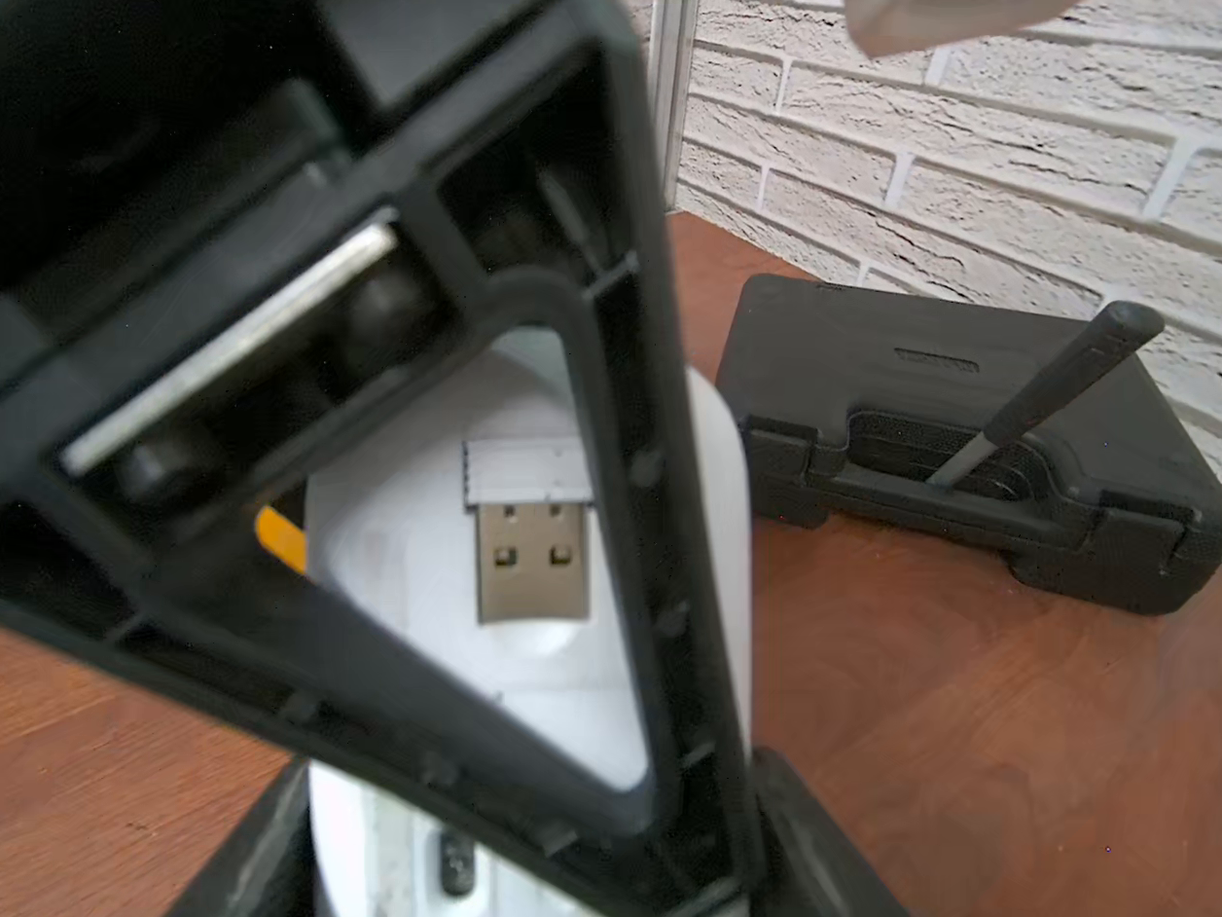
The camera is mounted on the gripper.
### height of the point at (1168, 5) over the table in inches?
Its height is 8.2 in.

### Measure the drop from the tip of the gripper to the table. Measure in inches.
I'd estimate 6.6 in.

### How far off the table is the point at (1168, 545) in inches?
It's 1.6 in up.

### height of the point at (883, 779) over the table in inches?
It's 0.0 in up.

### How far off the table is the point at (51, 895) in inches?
It's 0.0 in up.

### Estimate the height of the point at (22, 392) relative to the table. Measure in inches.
Its height is 9.4 in.

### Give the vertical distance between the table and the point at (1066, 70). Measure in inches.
It's 6.7 in up.

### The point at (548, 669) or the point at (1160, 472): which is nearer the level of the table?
It's the point at (1160, 472).

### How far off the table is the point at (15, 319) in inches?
It's 9.5 in up.

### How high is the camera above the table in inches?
The camera is at 10.5 in.

